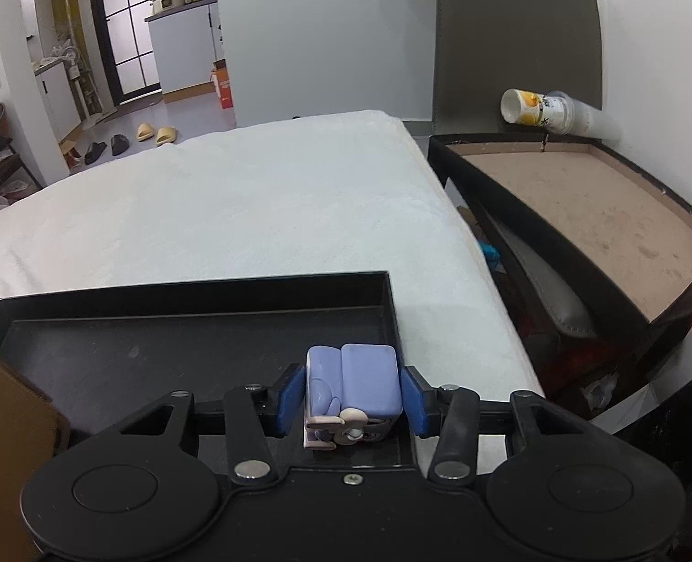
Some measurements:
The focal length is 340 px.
Operator: Tell me: the lavender block toy near column 353, row 391 or the surface at column 292, row 50, which is nearer the camera? Reply in plain English.
Robot: The lavender block toy near column 353, row 391 is nearer.
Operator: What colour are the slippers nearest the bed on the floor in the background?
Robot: They are yellow.
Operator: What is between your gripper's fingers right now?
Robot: A small periwinkle-blue, blocky toy.
Operator: Given the surface at column 561, row 177 and the surface at column 386, row 255, return the one closer to the camera. Reply in plain English.
Robot: That's the surface at column 386, row 255.
Operator: How far is the surface at column 561, row 177 to the lavender block toy near column 353, row 391, in centimetres? Reply in plain English.
Robot: Roughly 47.4 cm.
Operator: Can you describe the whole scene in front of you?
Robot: A black gripper is over a black tray beside a wide surface covered in a white cloth, with a small toy between its fingers. To the right, a cup lies on its side by a brown-topped surface with a dark rim. In the background there are slippers on the floor, pale cabinets and a door with a dark frame.
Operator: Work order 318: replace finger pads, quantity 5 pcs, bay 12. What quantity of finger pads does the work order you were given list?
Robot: 5 pcs.
